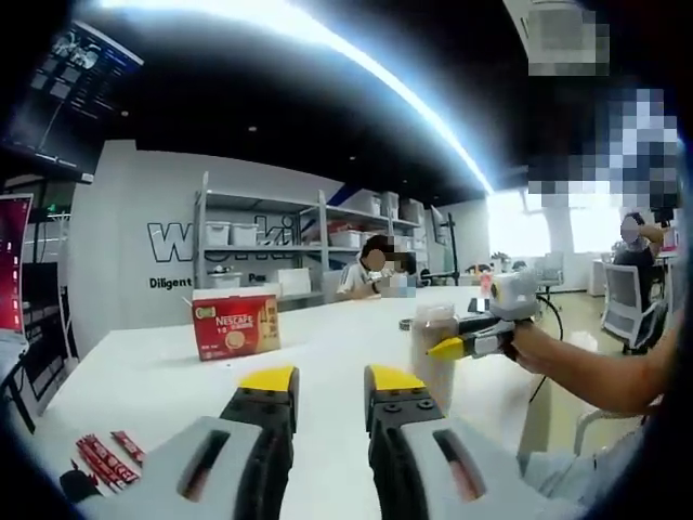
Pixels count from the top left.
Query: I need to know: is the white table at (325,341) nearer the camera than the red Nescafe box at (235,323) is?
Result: No
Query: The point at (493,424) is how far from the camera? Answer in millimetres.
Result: Around 201 millimetres
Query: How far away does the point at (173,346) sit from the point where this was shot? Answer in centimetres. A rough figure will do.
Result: Around 58 centimetres
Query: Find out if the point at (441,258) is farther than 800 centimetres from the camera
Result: No
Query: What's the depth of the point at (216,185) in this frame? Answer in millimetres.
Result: Around 2526 millimetres
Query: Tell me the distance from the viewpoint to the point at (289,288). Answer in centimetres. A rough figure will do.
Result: Around 259 centimetres
